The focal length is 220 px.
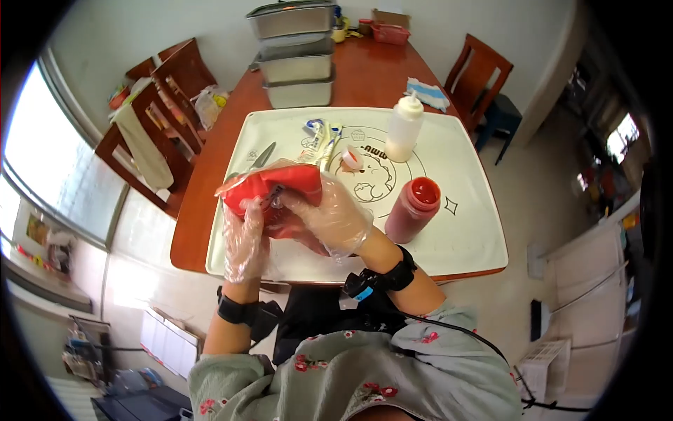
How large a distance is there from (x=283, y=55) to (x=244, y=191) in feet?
1.453

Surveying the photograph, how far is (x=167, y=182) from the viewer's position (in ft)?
2.634

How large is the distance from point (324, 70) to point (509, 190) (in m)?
1.979

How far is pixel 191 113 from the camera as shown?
3.423 feet

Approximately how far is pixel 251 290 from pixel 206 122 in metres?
1.143

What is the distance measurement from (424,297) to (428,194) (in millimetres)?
154

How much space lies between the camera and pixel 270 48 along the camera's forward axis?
0.428 metres

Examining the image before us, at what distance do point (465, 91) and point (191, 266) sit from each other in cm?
180.5

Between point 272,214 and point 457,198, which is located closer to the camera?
point 272,214

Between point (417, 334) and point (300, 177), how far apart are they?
10.60 inches

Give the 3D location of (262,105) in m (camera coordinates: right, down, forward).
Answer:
(-0.218, -0.348, 0.619)

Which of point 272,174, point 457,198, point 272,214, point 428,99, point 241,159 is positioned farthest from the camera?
point 428,99

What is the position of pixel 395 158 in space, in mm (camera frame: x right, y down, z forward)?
(161, -131, 493)

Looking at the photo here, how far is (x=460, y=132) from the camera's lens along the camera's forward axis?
0.556 meters

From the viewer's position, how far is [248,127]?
574mm

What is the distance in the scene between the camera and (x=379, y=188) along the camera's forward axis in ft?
1.563

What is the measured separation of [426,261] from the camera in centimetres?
38.8

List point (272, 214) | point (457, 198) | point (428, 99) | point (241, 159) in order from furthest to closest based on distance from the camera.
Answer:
point (428, 99) → point (241, 159) → point (457, 198) → point (272, 214)

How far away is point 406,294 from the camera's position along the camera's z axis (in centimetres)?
28.5

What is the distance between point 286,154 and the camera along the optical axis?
530 millimetres

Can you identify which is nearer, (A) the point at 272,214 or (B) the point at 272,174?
(B) the point at 272,174

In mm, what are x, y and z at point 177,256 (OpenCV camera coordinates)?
(-362, 106, 414)

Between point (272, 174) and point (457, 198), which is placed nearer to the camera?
point (272, 174)
